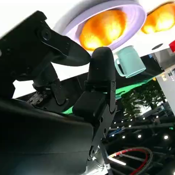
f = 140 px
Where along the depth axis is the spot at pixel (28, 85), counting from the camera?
around 0.46 meters
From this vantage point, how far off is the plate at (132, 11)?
around 0.28 meters
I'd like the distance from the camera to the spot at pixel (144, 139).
around 3.78 meters
